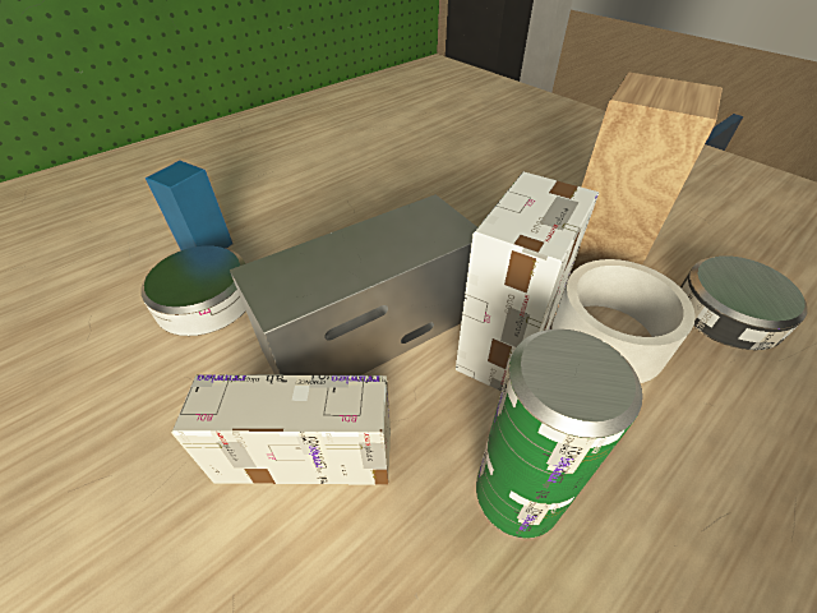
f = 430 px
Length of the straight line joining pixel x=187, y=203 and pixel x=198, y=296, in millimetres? 97 mm
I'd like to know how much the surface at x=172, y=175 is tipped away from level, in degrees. 0 deg
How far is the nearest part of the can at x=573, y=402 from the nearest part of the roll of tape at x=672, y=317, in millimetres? 88 mm
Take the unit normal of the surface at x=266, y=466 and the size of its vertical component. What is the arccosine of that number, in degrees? 90 deg
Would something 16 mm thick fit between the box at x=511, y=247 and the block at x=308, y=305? no
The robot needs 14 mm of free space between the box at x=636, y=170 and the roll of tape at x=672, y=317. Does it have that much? yes
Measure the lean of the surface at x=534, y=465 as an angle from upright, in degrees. 0 deg
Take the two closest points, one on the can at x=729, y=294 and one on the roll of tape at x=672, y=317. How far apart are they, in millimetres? 29 mm
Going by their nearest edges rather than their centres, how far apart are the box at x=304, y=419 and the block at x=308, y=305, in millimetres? 16 mm
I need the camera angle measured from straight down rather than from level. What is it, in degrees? 44 deg
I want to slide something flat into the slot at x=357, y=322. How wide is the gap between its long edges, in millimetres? 11 mm
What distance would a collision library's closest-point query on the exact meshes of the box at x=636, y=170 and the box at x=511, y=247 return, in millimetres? 86 mm
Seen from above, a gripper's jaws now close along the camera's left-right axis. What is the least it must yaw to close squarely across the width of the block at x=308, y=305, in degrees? 57 deg
